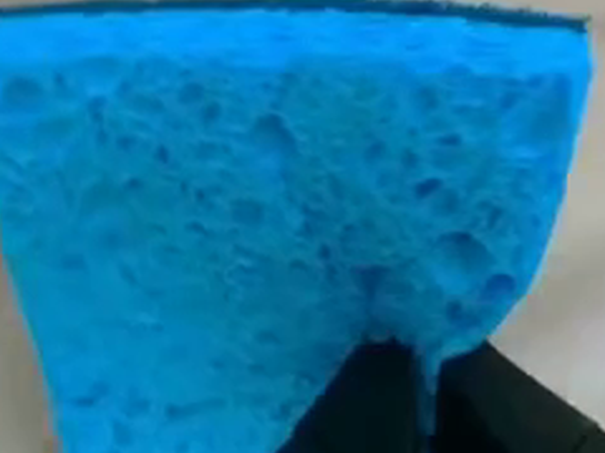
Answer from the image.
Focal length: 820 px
**Question:** Find the distance between the point at [223, 230] and the camera.
**Answer:** Around 8.9cm.

**Question:** How far would I have to move to get from the point at [507, 127] to the flat blue sponge at pixel [273, 182] in a straight line?
**Answer:** Around 2.5cm.

**Question:** Depth estimate for the flat blue sponge at pixel [273, 182], please.
**Answer:** Around 8.6cm.

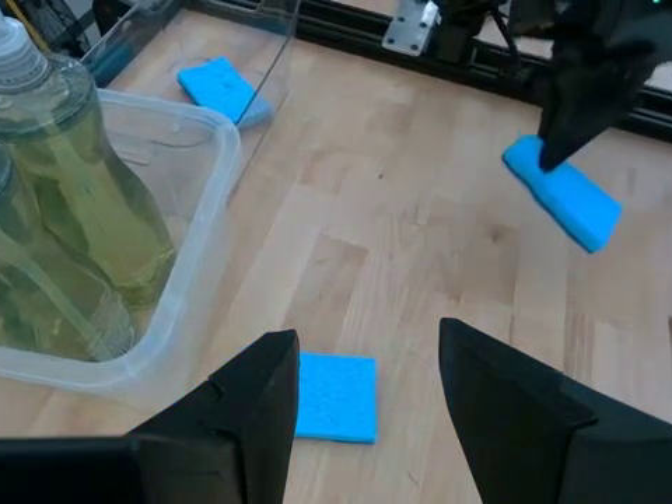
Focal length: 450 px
**Question:** Find the distance between the point at [97, 108] and the camera.
**Answer:** Around 24.1cm.

**Question:** How far would I have to move to get from the sponge at pixel [566, 203] to the point at [382, 417] in a straight line?
**Answer:** Around 21.8cm.

**Question:** Depth estimate for the sponge at pixel [566, 203], please.
**Answer:** Around 35.5cm.

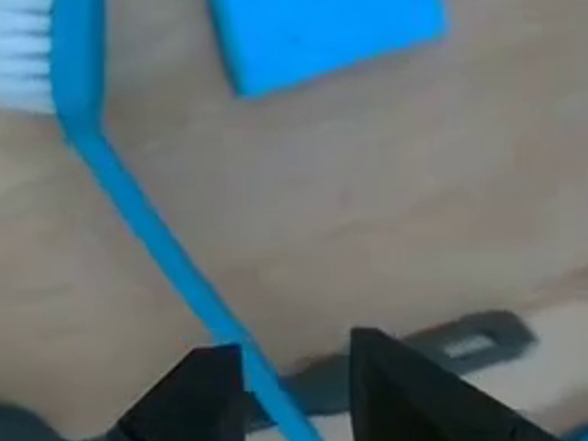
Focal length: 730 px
**Question:** Find the distance between the blue brush at pixel [84, 82] and the camera.
**Answer:** Around 16.8cm.

**Question:** How far would I have to move to get from the point at [453, 390] to the blue brush at pixel [84, 82] in a straight line?
**Answer:** Around 11.9cm.

**Question:** Depth estimate for the point at [453, 390], please.
**Answer:** Around 8.4cm.

